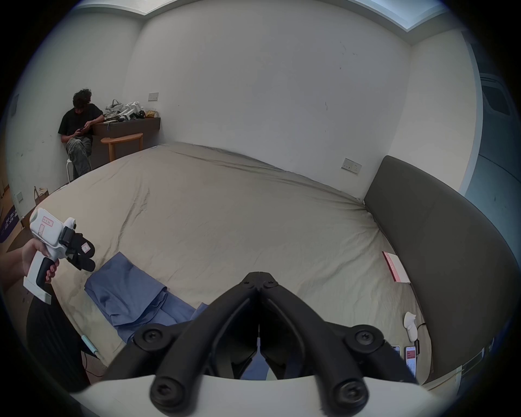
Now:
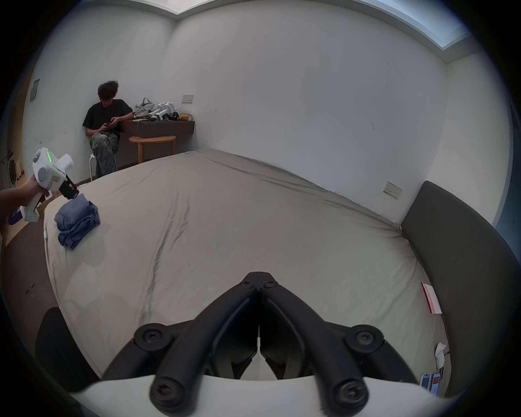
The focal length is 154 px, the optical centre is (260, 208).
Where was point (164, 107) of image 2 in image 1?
[131, 107]
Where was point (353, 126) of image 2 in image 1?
[307, 108]
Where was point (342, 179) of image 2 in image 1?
[298, 159]
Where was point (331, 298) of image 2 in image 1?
[264, 258]
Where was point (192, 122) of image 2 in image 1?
[158, 118]
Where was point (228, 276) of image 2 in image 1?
[173, 239]
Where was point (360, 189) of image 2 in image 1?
[317, 167]
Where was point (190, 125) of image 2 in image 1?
[156, 121]
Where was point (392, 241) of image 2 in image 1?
[349, 213]
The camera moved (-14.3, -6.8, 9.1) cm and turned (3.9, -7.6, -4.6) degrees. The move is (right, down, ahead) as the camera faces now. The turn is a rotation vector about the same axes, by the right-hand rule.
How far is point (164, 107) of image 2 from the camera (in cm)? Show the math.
In image 1: (131, 107)
Lens distortion: too large to triangulate
Depth ~ 107.6 cm
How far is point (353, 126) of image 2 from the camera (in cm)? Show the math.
In image 1: (307, 108)
Lens distortion: too large to triangulate
Depth ~ 91.5 cm
